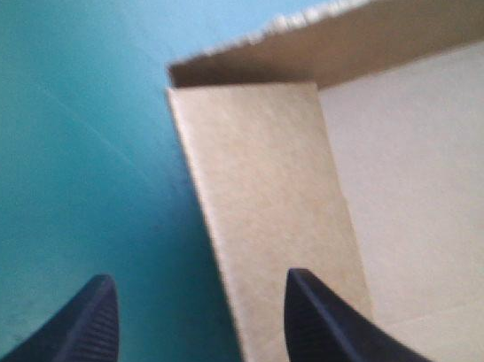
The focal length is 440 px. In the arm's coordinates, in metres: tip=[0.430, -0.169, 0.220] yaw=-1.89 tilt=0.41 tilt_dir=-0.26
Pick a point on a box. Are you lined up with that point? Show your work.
Box: pixel (331, 127)
Spot straight below the gripper: (205, 254)
Offset right in the image: about 0.073 m
Offset up in the image: about 0.070 m
Image right, in the arm's axes = (cos(yaw), sin(yaw)) = (cos(-1.89), sin(-1.89)) = (-0.314, -0.949)
Image up, in the arm's axes = (-sin(yaw), cos(yaw)) = (0.949, -0.314)
Move = offset right * image right + offset up * image up = 0.073 * (-0.314, -0.949) + 0.070 * (0.949, -0.314) = (0.044, -0.091) m
Goal = tip + move = (0.430, -0.169) + (0.044, -0.091) = (0.474, -0.260) m
Distance to move = sqrt(0.044^2 + (-0.091)^2) = 0.101 m
Lined up (within 0.02 m)? 0.101 >= 0.02, so no
